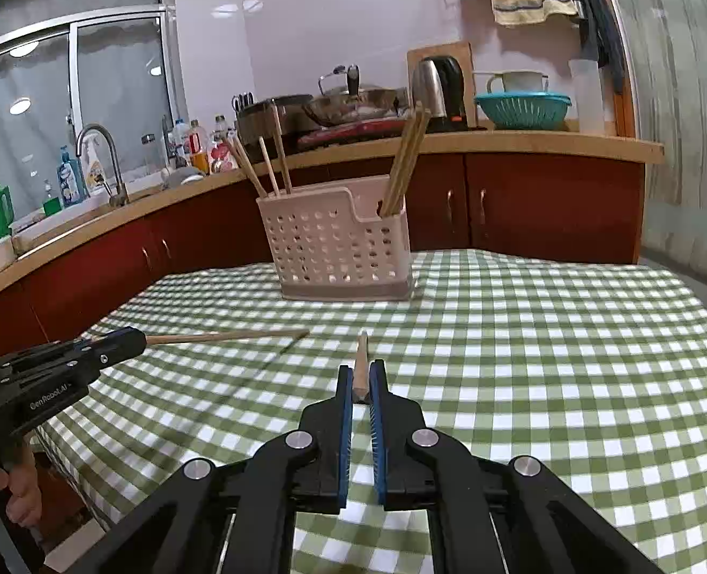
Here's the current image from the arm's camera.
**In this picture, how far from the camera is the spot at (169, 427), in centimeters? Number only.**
25.3

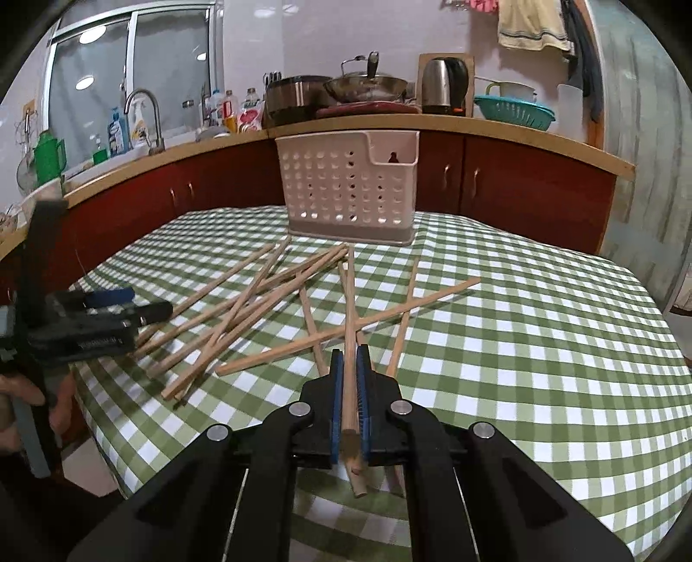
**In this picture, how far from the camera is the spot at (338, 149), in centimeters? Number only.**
28.4

